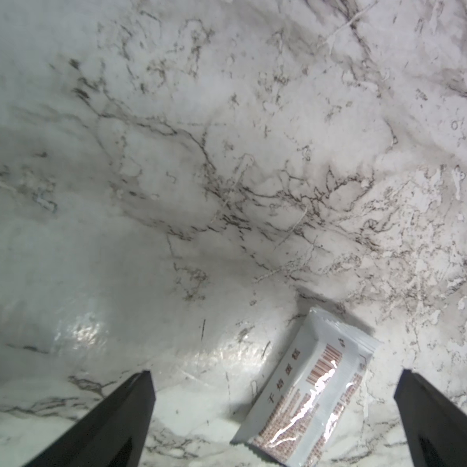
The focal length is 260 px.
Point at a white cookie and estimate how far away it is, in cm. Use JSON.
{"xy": [306, 392], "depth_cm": 12.9}
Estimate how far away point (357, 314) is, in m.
0.153
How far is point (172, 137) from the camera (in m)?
0.112
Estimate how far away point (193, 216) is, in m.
0.118
